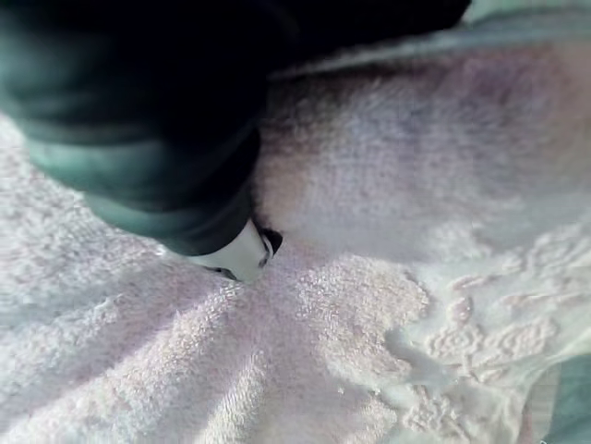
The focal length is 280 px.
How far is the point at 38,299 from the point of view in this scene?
0.331 ft

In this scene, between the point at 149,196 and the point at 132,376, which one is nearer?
the point at 149,196

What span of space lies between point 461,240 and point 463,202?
1.7 centimetres

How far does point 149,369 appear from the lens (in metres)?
0.116

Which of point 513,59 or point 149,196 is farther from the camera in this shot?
point 513,59

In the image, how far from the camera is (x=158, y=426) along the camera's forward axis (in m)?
0.123

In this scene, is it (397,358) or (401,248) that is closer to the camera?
(401,248)

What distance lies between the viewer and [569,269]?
4.58 inches

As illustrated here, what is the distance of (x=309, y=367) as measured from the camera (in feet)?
0.449

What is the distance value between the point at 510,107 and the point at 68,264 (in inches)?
6.51

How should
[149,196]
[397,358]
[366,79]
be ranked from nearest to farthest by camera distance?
1. [149,196]
2. [366,79]
3. [397,358]

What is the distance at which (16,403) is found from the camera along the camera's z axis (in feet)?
0.370

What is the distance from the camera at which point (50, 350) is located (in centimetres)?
10.9

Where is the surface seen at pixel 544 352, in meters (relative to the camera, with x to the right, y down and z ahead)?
(0.122, 0.057, 0.132)

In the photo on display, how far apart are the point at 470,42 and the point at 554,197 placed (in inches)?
2.64

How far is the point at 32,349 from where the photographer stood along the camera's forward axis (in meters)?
0.108

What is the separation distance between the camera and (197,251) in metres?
0.084

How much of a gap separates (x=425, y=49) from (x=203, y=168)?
7.6cm

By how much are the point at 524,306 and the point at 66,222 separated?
0.607 feet

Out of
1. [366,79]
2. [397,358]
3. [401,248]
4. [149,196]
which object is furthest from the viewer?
[397,358]

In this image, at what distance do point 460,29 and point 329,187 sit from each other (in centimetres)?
6.0

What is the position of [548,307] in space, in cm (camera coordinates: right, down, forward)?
(11.5, 3.3, 12.3)

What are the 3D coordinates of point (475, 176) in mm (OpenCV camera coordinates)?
(66, -20, 99)
